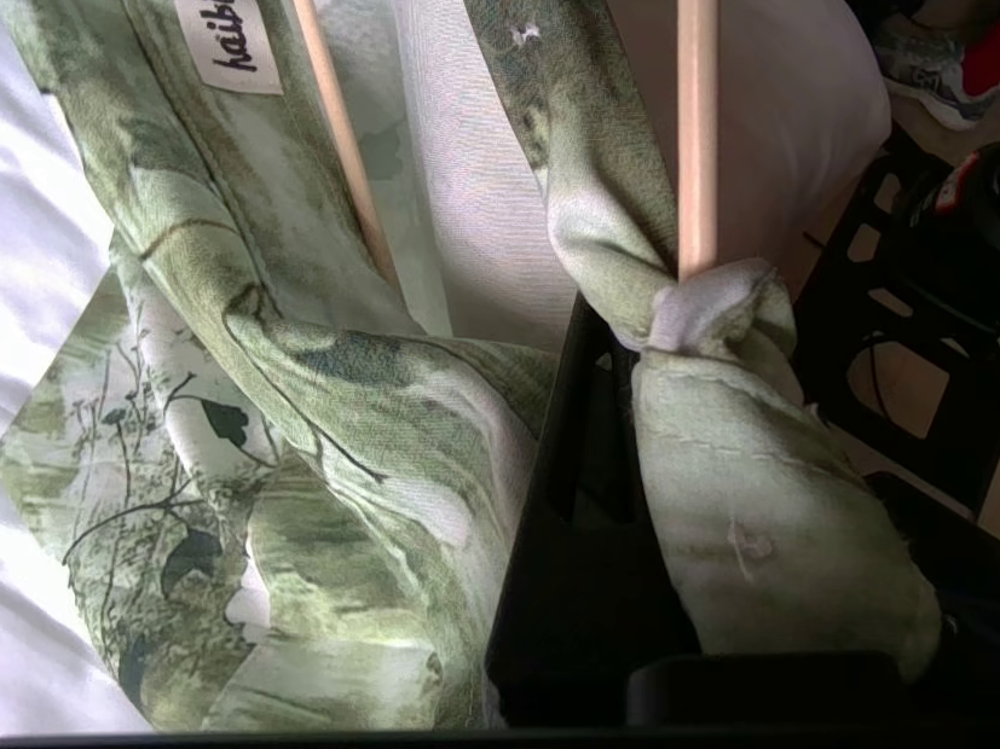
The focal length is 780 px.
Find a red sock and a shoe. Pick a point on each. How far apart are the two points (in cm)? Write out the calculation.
Red sock: at (994, 56), depth ≈ 125.8 cm
Shoe: at (919, 58), depth ≈ 133.7 cm
Offset across the image ≈ 9.2 cm
Depth offset = 133.7 − 125.8 = 7.9 cm
Straight-line distance = √(offset across the image² + depth offset²) = √(9.2² + 7.9²) = 12.1 cm
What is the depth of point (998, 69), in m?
1.269
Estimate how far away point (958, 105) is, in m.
1.348
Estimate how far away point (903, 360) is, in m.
0.479
